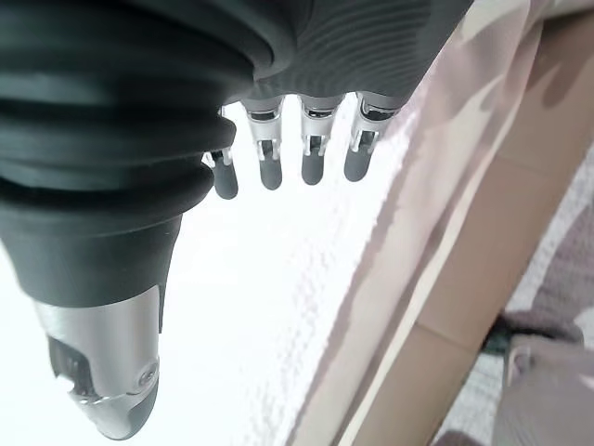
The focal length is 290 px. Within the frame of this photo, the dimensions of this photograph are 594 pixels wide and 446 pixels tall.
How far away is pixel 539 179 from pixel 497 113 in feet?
0.29

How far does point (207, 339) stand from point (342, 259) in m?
0.13

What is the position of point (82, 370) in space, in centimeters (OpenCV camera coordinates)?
(-4.3, 2.9, 6.3)

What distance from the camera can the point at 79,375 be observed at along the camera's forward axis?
2.48 inches

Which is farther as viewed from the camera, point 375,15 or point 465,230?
point 465,230

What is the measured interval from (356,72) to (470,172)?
1.010 ft

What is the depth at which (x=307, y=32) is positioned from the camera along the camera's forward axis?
0.250 ft

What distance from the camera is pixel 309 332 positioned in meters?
0.25

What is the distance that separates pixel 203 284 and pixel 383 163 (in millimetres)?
180

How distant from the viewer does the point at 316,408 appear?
0.992ft

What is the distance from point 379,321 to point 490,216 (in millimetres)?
176

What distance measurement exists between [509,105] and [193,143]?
409 mm

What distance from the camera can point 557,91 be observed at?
326 millimetres

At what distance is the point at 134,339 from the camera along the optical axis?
68 mm

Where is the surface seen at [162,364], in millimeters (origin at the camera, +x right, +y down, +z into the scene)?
(-106, 112, 258)

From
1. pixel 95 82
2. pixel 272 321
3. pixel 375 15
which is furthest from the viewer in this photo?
pixel 272 321

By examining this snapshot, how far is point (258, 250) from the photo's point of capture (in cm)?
24.1

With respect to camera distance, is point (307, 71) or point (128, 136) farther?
point (307, 71)

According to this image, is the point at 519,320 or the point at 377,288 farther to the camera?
the point at 519,320

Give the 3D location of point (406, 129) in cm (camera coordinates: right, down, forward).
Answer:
(10.0, -8.7, 23.9)

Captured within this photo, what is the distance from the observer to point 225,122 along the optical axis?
0.07 metres

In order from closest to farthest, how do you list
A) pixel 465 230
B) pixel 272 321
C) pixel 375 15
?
pixel 375 15, pixel 272 321, pixel 465 230

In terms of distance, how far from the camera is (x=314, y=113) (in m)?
0.13
